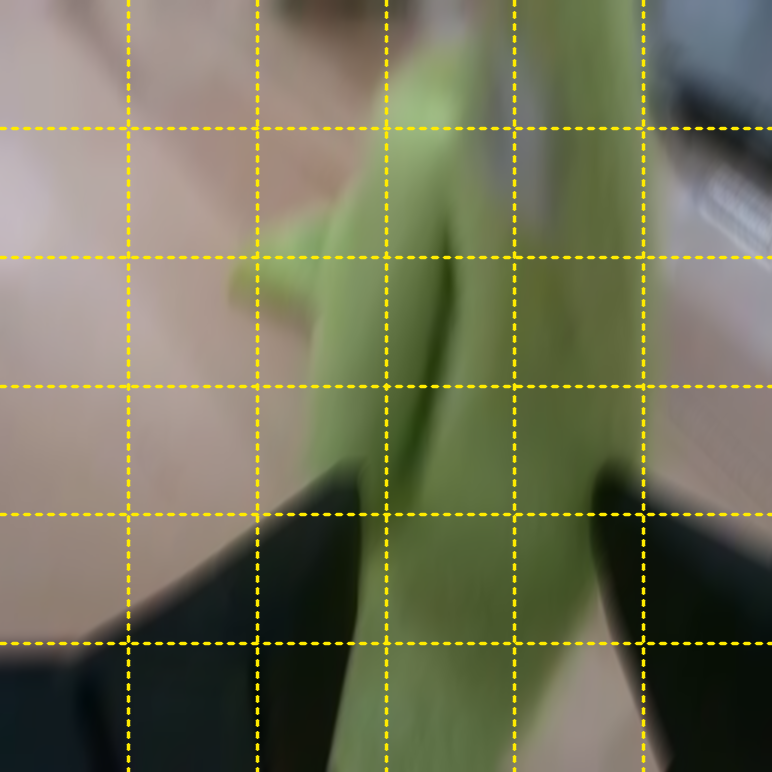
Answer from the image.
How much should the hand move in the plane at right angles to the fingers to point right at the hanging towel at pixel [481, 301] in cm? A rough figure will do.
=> 0 cm left, 3 cm up.
